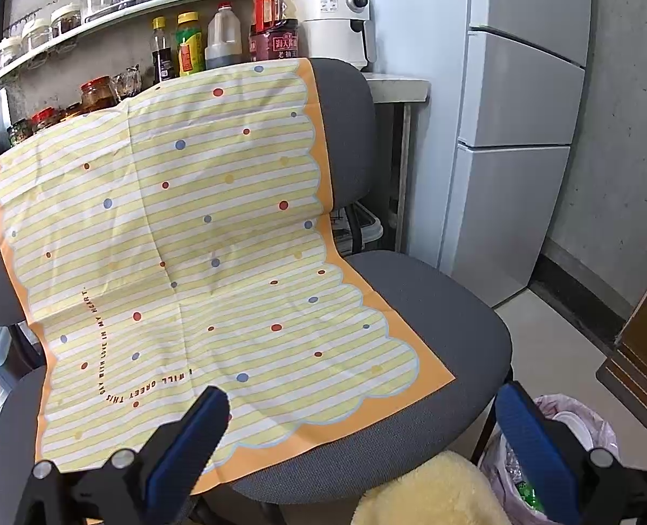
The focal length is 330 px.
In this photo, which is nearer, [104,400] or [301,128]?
[104,400]

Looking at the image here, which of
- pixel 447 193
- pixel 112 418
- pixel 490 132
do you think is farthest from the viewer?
pixel 447 193

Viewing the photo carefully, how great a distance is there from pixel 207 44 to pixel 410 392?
905mm

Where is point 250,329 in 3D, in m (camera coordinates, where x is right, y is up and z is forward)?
(-0.105, -0.094, 0.459)

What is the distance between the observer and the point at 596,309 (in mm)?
906

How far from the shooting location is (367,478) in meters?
0.283

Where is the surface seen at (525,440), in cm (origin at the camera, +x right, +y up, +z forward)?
(5.8, -5.1, 7.2)

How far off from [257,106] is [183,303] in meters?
0.336

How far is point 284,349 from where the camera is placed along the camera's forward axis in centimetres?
42.5

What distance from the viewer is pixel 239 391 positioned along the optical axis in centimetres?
36.5

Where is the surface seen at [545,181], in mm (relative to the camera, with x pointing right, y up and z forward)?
(645, 261, 806)

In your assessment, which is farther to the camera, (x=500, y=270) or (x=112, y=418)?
(x=500, y=270)

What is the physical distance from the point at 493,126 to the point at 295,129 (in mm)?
427

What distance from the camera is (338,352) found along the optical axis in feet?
1.355

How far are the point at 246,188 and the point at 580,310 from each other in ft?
4.007

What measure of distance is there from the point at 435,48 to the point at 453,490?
810 mm

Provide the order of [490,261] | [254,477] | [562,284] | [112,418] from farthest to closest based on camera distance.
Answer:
[562,284], [490,261], [112,418], [254,477]

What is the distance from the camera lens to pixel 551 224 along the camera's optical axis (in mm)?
1029

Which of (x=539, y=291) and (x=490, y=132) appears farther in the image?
(x=539, y=291)

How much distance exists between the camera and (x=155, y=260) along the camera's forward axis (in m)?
0.473

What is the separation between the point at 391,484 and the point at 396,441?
0.054 m

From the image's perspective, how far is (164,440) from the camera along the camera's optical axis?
0.237 feet

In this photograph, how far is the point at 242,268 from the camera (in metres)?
0.554
